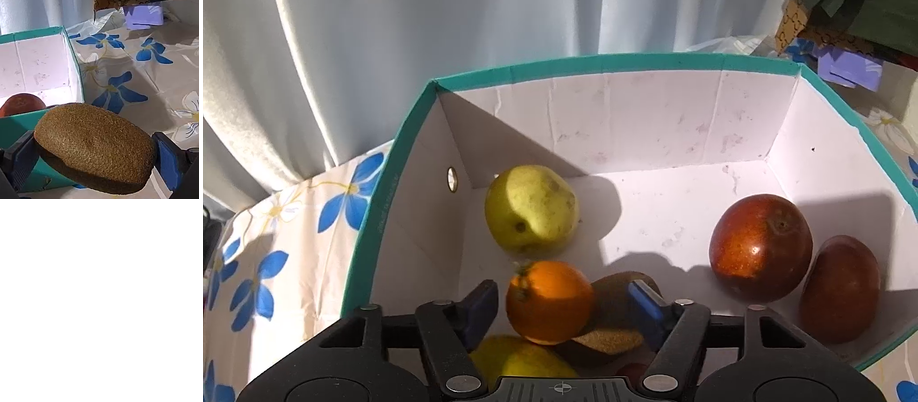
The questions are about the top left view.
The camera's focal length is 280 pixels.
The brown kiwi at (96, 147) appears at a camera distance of 4 inches.
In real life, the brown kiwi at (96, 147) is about 2 inches long.
